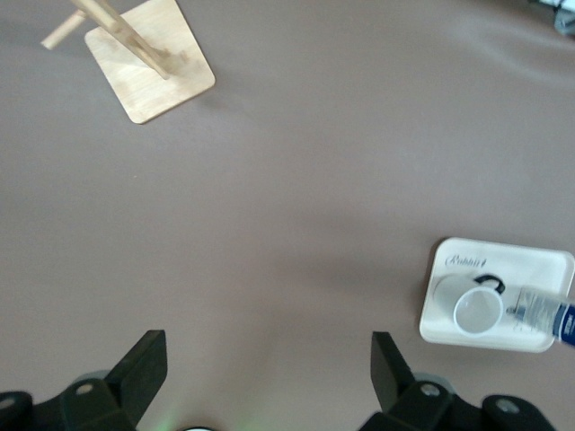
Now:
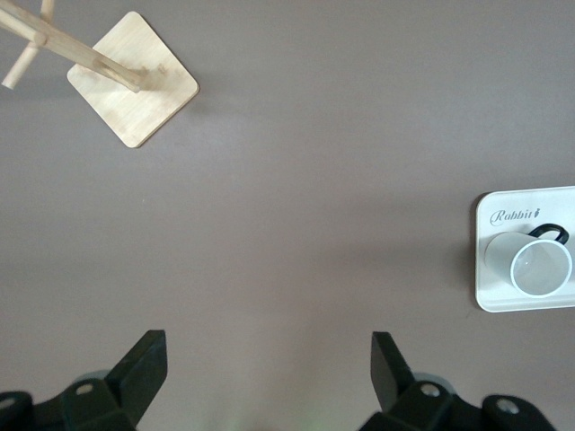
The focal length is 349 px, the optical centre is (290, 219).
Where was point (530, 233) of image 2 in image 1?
[475, 279]
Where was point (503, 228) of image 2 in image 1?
[454, 270]
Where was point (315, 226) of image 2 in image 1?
[294, 235]
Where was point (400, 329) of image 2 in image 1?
[348, 343]
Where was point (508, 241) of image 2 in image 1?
[456, 283]
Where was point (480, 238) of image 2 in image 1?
[434, 275]
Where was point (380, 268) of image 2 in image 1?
[343, 284]
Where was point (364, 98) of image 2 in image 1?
[363, 130]
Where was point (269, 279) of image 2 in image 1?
[241, 275]
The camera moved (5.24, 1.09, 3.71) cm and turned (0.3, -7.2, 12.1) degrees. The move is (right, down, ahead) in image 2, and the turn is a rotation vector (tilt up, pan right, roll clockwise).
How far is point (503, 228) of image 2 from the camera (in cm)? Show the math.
In image 1: (454, 270)
Lens distortion: small
With the camera's turn undone = (454, 270) rotated by (-0.3, 7.2, -12.1) degrees = (519, 233)
Shift in x = 519 - 503 = 16 px
Pixels from centre = 519 - 290 = 229 px
Depth = (focal length * move right - pixels from centre * move ahead) / shift = (349 * 5.24 - 229 * 3.71) / 16 = (1828.76 - 849.59) / 16 = 979.17 / 16 = 61.2 cm
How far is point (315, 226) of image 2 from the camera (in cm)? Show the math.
In image 1: (294, 235)
Lens distortion: small
With the camera's turn undone = (294, 235) rotated by (-0.3, 7.2, -12.1) degrees = (341, 231)
Shift in x = 341 - 315 = 26 px
Pixels from centre = 341 - 290 = 51 px
Depth = (focal length * move right - pixels from centre * move ahead) / shift = (349 * 5.24 - 51 * 3.71) / 26 = (1828.76 - 189.21) / 26 = 1639.55 / 26 = 63.1 cm
